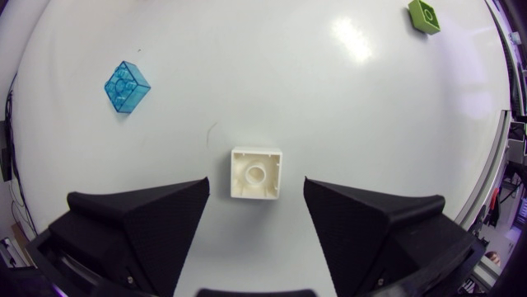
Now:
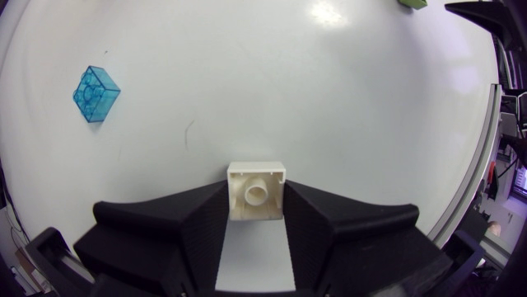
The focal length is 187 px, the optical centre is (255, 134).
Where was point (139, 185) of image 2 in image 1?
[157, 175]
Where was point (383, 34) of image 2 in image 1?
[396, 58]
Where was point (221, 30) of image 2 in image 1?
[249, 43]
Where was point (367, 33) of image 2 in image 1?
[381, 56]
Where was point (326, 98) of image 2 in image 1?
[338, 114]
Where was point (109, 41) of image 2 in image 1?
[143, 40]
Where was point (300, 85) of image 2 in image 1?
[315, 100]
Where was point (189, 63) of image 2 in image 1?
[218, 71]
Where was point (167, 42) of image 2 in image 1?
[199, 49]
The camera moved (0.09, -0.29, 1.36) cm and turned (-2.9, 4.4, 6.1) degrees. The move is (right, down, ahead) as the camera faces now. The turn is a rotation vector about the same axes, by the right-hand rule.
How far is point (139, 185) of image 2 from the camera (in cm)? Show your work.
Same point in image 1: (157, 175)
Lens distortion: too large to triangulate
Estimated depth: about 12.3 cm
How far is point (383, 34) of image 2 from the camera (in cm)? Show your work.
Same point in image 1: (396, 58)
Lens distortion: too large to triangulate
Estimated depth: about 11.7 cm
